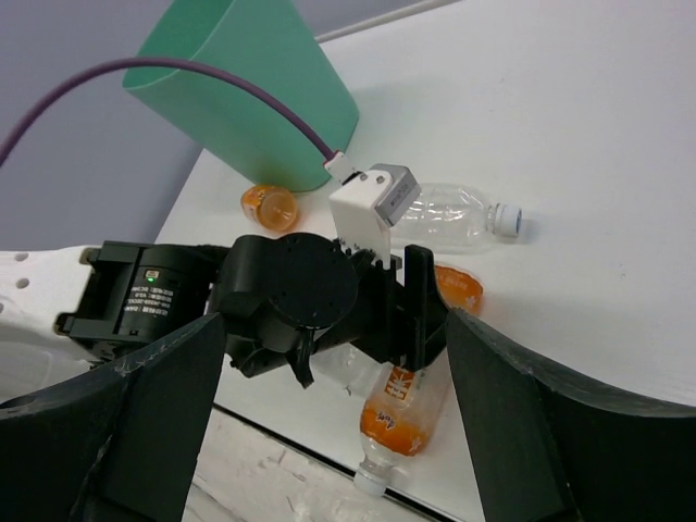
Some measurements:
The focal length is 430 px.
1. How far away does the spot at pixel (407, 109) sit from the point where this was shot?
Around 0.629 meters.
2. What is the depth value of the spot at pixel (187, 21)?
Around 0.622 meters.
3. Less than 0.05 meters between the lens and the spot at pixel (165, 371)?
No.
4. Judging by depth only, is the spot at pixel (39, 469) nearer to the viewer than the spot at pixel (598, 166)?
Yes.
